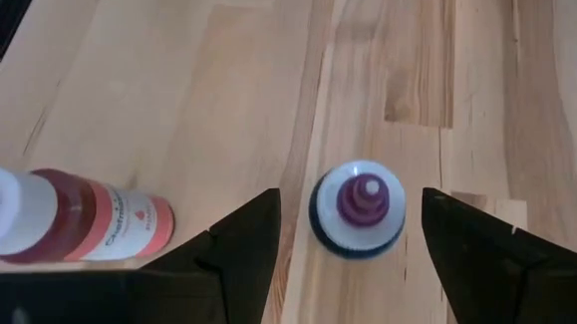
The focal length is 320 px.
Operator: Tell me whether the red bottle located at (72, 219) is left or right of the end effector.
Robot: left
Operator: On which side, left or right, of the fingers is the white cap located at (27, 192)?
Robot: left
